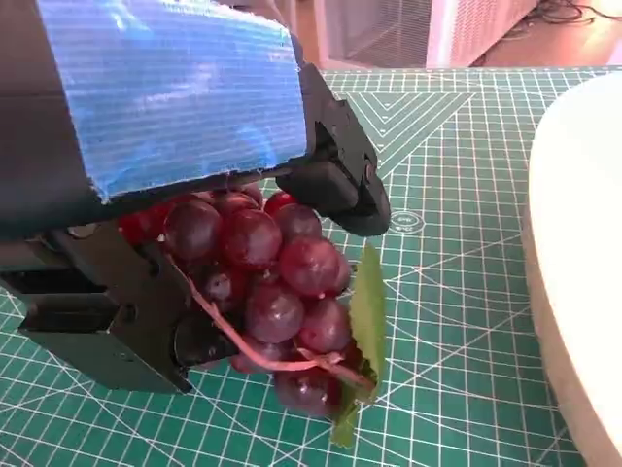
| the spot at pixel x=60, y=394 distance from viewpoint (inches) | 6 |
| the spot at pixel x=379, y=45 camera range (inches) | 68 |
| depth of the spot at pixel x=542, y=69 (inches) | 11 |
